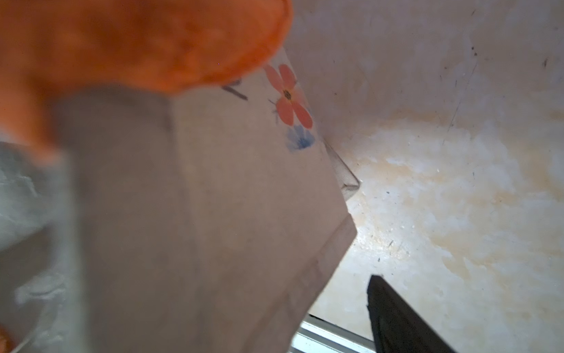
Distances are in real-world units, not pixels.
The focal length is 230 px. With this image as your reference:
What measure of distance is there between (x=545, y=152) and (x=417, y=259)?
13.5 cm

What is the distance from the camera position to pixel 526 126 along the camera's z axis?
0.195m

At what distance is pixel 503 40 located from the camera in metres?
0.190

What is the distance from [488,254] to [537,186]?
6.8 centimetres

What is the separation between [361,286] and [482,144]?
174mm

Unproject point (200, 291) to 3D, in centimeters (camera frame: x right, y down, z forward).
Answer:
(-3.1, 4.0, 8.7)

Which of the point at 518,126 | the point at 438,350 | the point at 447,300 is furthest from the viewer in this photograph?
the point at 447,300

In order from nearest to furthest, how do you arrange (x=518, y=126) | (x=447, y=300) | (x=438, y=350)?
(x=438, y=350) → (x=518, y=126) → (x=447, y=300)

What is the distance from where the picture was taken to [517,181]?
20.3 centimetres

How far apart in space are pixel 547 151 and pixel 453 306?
0.501 ft

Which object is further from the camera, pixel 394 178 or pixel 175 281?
pixel 394 178

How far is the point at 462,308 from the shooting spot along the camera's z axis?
0.232 m

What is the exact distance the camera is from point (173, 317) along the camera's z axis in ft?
0.252

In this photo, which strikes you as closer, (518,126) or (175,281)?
(175,281)

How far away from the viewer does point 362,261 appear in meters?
0.253

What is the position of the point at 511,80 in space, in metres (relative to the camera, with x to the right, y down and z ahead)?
(0.194, -0.076, 0.193)

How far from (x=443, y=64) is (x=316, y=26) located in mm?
123

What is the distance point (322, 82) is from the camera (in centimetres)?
23.6

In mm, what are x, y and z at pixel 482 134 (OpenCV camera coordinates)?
(178, -35, 205)

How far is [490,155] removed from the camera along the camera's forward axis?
0.675ft

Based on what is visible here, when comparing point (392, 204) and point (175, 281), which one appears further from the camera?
point (392, 204)

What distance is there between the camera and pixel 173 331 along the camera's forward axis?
0.075 meters

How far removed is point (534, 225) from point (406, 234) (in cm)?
10.1
